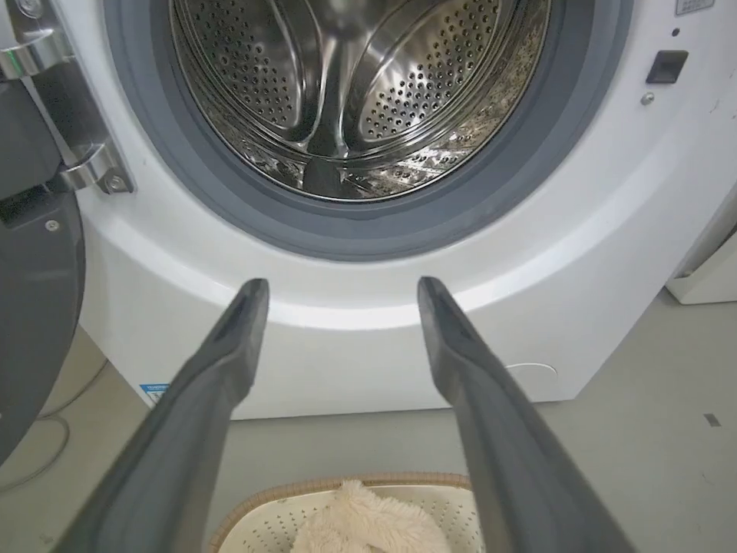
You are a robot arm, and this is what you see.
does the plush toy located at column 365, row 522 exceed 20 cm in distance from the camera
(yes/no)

Yes

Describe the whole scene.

A white front-loading washing machine stands on a pale floor with its door open, showing a shiny metal drum. In front of it is a light basket with a fluffy cream-colored item inside. Two grey gripper fingers reach in from the bottom of the view, and a cable lies on the floor at the left.

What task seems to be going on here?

Loading or unloading a washing machine

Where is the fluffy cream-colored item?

It is in the basket on the floor in front of the washing machine.

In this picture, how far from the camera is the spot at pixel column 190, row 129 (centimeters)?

28.9

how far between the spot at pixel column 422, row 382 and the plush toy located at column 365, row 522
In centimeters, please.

19.6

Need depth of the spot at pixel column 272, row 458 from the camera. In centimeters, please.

53.3

